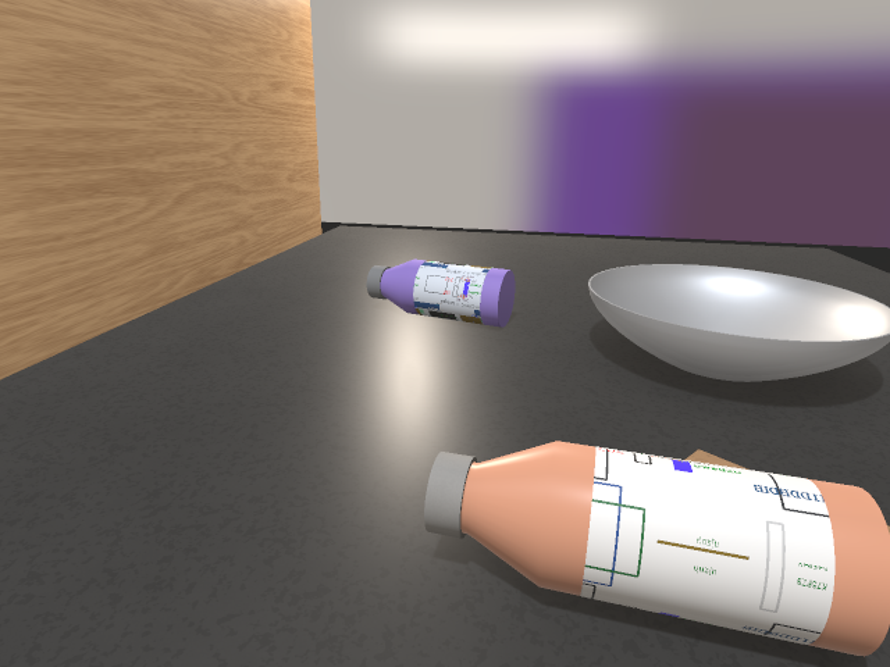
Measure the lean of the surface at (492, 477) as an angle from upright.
56°
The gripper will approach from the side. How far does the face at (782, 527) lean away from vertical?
54°
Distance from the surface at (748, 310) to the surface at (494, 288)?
0.213 m
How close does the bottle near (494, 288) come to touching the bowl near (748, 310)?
0.067 m
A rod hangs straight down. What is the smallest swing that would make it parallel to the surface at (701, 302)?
52°
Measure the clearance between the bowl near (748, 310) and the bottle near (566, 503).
0.134 m
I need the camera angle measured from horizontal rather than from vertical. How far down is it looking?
19°
